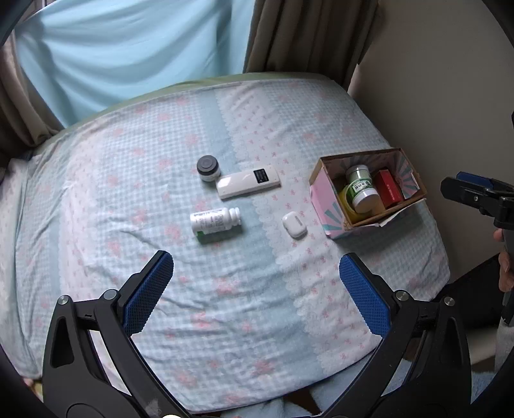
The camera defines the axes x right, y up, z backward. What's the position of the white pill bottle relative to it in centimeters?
(-9.0, -5.0, -39.4)
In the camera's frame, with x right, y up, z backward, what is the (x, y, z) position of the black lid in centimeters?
(-11.7, 7.6, -45.5)
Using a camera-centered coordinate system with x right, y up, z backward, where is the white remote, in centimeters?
(1.4, 4.7, -48.4)
